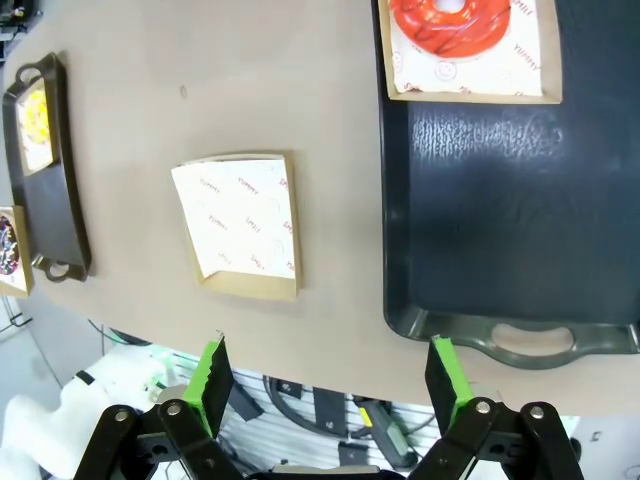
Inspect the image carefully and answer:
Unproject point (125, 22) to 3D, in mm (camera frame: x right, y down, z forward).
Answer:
(-254, -292, 356)

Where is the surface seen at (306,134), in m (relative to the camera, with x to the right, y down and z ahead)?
(-0.014, -0.105, 0.326)

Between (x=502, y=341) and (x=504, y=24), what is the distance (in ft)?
0.893

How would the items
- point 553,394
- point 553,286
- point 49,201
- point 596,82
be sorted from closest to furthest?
point 596,82 → point 553,286 → point 553,394 → point 49,201

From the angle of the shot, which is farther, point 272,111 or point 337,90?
point 272,111

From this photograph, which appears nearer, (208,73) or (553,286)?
(553,286)

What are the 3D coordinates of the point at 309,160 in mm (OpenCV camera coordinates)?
(-11, -82, 334)

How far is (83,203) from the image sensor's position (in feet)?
1.611

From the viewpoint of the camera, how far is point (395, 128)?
27.9 centimetres

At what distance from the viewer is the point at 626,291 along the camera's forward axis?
253mm

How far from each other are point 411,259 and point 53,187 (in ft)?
1.957

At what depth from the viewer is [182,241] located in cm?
43.0

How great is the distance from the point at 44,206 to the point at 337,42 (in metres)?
0.607

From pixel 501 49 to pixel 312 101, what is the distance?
0.563 ft

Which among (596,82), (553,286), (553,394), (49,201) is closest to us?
(596,82)

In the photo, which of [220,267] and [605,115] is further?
[220,267]

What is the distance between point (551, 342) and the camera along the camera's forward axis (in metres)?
0.290

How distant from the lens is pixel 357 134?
0.309m

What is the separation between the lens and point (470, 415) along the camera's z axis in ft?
0.282

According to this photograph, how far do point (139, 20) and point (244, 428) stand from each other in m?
0.811

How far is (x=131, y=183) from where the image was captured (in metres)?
0.434

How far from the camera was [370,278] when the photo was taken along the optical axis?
352 millimetres

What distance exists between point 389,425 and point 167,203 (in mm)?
489
